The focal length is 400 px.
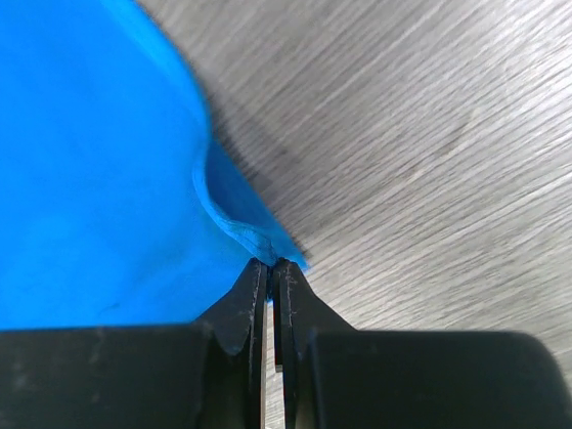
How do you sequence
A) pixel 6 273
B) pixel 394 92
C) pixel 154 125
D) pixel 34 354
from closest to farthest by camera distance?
pixel 34 354, pixel 394 92, pixel 154 125, pixel 6 273

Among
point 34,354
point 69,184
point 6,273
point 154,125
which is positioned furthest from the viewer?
point 6,273

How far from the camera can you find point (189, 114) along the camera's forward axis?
0.481ft

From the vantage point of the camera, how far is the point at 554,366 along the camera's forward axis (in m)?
0.032

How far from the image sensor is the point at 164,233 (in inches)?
6.83

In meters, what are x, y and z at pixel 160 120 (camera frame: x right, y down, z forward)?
(-0.047, -0.035, 0.150)

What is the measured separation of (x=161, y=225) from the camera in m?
0.172

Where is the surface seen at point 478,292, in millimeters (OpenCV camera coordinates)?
(76, 31, 157)

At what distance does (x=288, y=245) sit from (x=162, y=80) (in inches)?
3.07

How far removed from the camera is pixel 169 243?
175 mm

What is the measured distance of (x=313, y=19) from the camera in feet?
0.414

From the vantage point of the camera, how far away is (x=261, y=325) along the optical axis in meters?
0.100

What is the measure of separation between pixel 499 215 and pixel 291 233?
77 millimetres

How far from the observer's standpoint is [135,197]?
16.9 cm

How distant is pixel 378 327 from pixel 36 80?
6.73 inches

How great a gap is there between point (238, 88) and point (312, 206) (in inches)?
2.00

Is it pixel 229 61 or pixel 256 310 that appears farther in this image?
pixel 229 61

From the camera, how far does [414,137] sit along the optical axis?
0.445 feet

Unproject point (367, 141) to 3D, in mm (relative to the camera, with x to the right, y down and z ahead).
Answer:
(28, -25, 139)

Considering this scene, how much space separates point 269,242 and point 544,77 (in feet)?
0.340

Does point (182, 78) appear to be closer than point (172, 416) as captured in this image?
No

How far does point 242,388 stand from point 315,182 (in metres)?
0.092

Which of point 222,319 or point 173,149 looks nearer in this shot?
point 222,319
